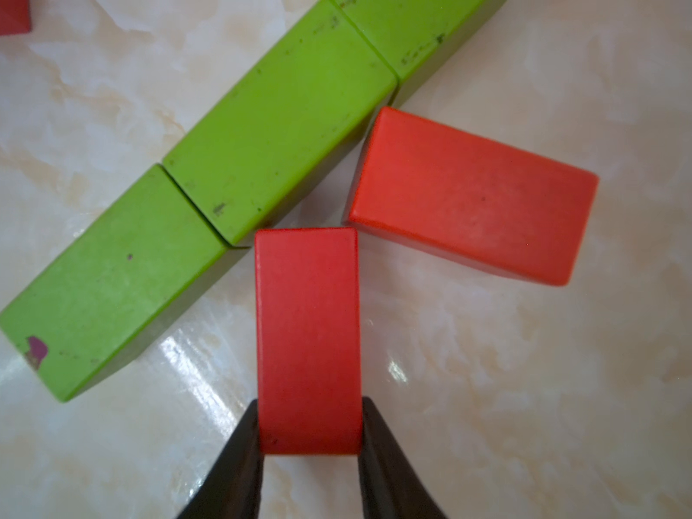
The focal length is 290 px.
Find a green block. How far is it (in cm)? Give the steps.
Position in the image: (289, 121)
Edges: (200, 211), (366, 42)
Size in the image = √((366 − 200)² + (211 − 42)²) = 237 px
Physical size ≈ 6.1 cm
Depth = focal length × physical size ÷ size in the image = 290 × 6.1 ÷ 237 = 7.5 cm
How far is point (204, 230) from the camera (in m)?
0.078
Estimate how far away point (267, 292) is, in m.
0.078
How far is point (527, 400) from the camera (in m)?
0.111
